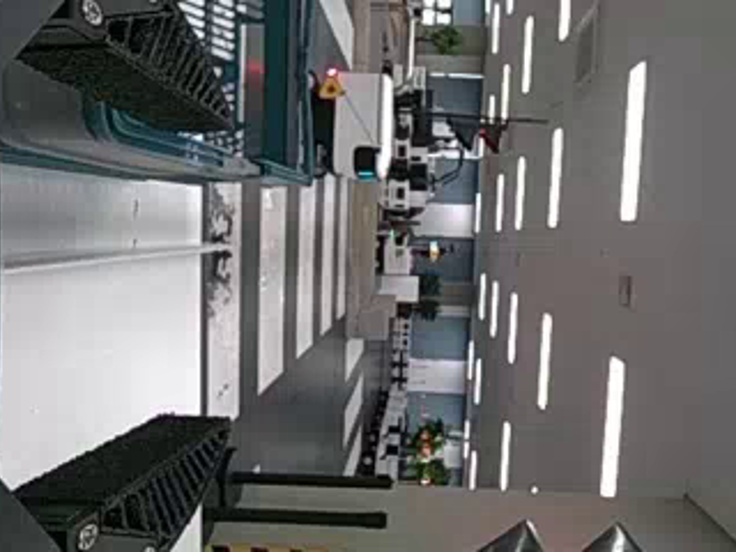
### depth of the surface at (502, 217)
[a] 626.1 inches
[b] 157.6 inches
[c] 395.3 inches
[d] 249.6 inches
c

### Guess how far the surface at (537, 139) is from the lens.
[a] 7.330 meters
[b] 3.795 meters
a

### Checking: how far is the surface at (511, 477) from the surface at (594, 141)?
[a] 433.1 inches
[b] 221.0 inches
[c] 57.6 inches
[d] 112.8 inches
b

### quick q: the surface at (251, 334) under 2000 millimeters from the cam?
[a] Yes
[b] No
b

